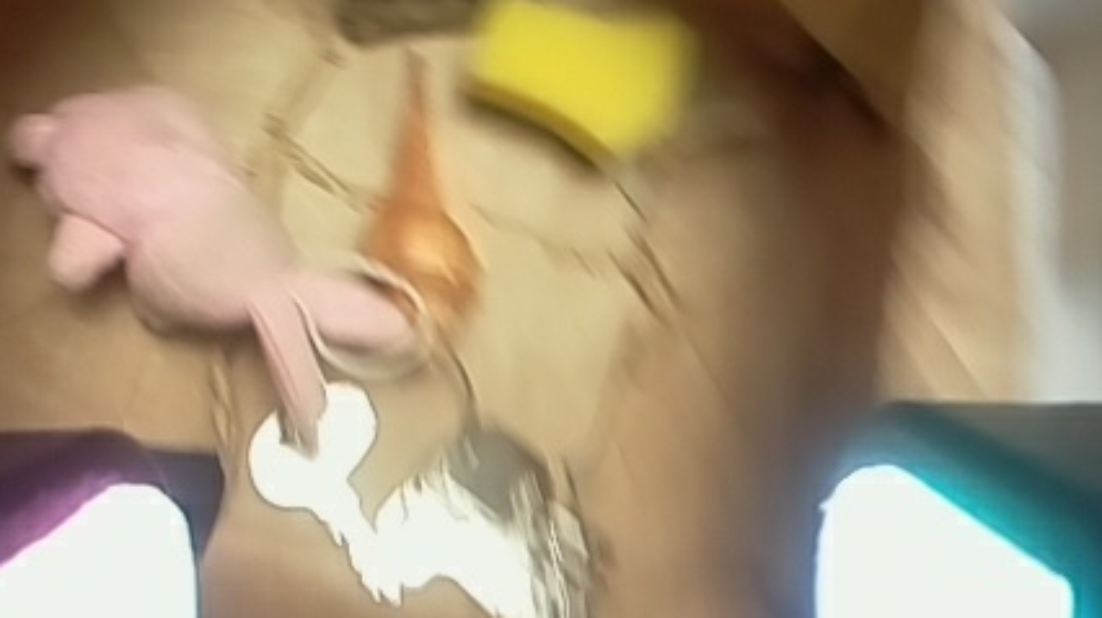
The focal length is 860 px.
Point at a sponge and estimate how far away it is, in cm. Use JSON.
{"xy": [583, 68], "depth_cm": 23.3}
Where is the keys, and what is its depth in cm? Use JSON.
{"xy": [446, 526], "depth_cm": 22.0}
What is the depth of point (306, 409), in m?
0.189
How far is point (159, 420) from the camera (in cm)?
21.1
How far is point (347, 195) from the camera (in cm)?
23.6
